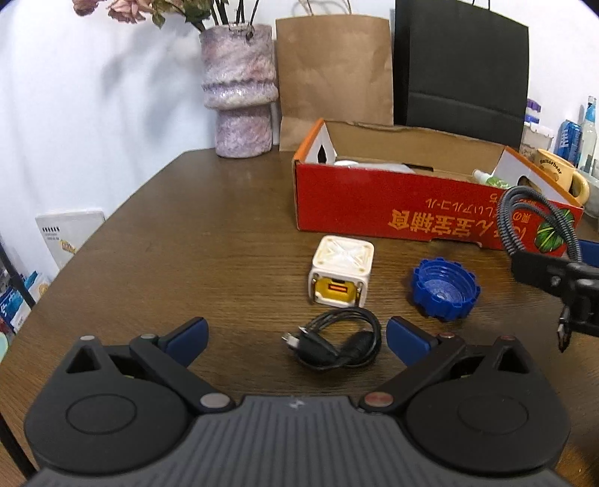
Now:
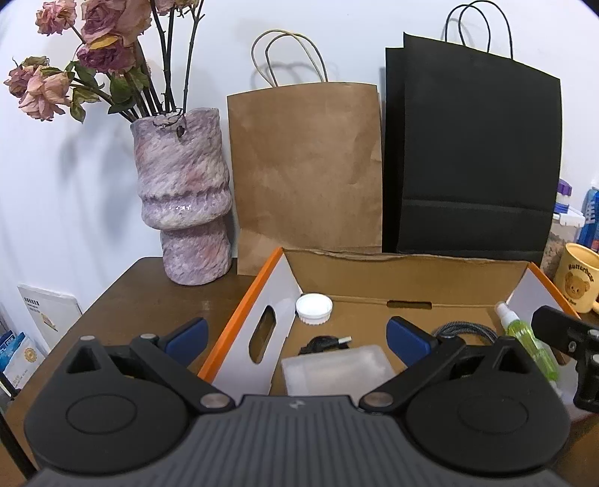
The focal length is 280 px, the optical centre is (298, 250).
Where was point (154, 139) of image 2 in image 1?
[226, 40]
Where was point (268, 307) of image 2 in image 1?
[321, 147]
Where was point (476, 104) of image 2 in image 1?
[460, 35]
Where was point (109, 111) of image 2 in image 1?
[186, 21]
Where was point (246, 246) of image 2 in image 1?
[288, 128]
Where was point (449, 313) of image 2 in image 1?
[447, 176]
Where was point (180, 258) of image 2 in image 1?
[236, 133]
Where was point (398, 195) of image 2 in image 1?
[405, 90]
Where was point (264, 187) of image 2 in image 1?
[305, 83]
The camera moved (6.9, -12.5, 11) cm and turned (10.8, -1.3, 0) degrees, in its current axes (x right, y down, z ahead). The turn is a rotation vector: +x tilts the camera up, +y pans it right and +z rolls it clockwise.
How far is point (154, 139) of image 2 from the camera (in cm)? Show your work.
Same point in image 1: (226, 40)
Lens distortion: too large to triangulate
Depth by eye ≈ 28.1 cm
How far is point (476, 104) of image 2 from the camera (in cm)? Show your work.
Same point in image 1: (460, 35)
Lens distortion: too large to triangulate
Depth by eye ≈ 24.7 cm
